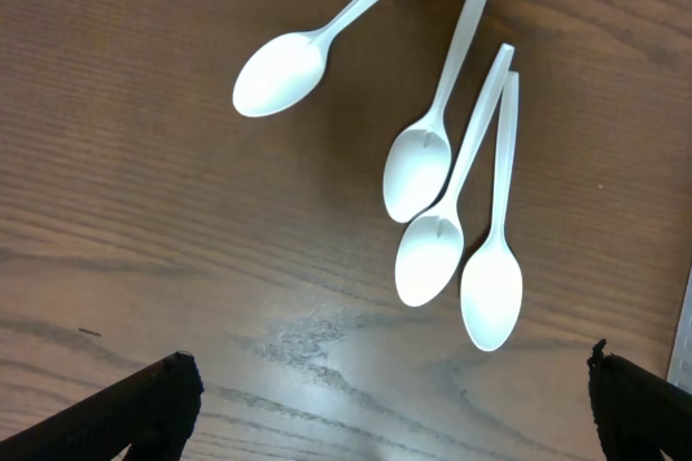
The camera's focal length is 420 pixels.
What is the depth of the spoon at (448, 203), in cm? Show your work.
True span ≈ 17.1 cm
Opposite edges: (408, 305), (511, 46)
Span in pixels = √((511 - 408)² + (305 - 46)²) = 279 px
Depth = focal length · true span / span in pixels = 420 · 17.1 / 279 = 25.7 cm
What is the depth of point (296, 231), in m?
0.258
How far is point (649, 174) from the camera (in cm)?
26.5
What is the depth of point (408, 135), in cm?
25.5
